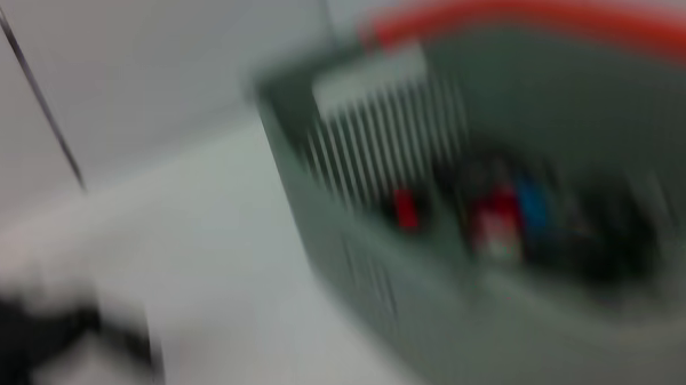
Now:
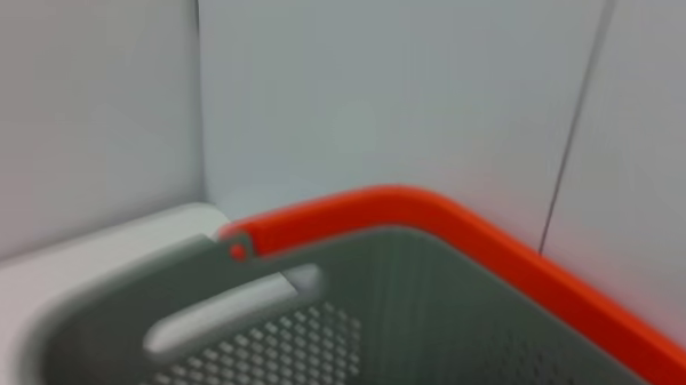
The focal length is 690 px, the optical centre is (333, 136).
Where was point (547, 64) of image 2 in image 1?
out of view
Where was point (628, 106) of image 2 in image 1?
out of view
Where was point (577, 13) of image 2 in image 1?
out of view
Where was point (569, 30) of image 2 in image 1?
out of view
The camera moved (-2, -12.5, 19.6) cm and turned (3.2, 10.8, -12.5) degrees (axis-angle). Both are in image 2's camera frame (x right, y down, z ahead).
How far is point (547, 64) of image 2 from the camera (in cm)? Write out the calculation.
Same point in image 1: out of view, so can't triangulate
Depth ≈ 35.8 cm
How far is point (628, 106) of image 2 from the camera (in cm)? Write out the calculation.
Same point in image 1: out of view, so can't triangulate
Depth ≈ 32.8 cm
